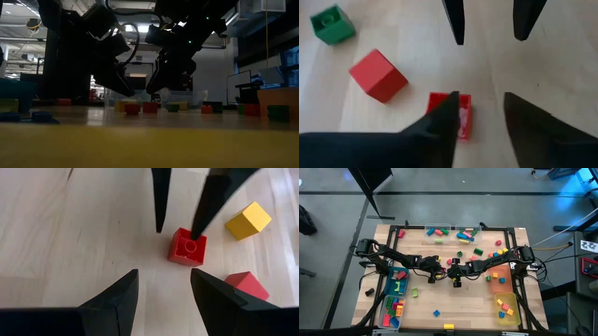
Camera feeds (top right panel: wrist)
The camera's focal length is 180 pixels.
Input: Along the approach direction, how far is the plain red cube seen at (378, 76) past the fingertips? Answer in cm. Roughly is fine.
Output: 4 cm
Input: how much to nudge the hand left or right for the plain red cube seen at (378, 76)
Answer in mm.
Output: left by 75 mm
